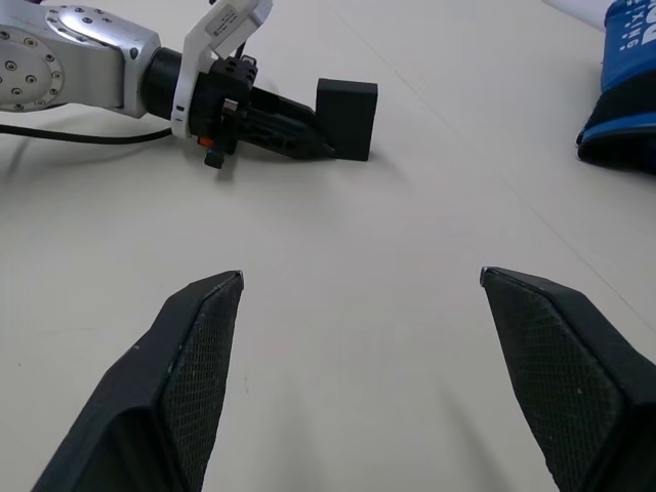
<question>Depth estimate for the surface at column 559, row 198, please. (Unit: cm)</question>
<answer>About 30.7 centimeters.</answer>
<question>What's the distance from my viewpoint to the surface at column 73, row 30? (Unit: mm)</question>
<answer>Estimated at 252 millimeters.</answer>
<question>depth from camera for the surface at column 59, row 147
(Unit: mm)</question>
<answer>About 296 millimeters from the camera.</answer>
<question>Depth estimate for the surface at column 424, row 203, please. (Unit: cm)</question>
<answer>28.8 centimeters from the camera.</answer>
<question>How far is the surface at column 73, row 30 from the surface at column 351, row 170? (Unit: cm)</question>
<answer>approx 20.2 centimeters</answer>
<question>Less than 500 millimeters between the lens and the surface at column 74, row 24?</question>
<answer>yes</answer>
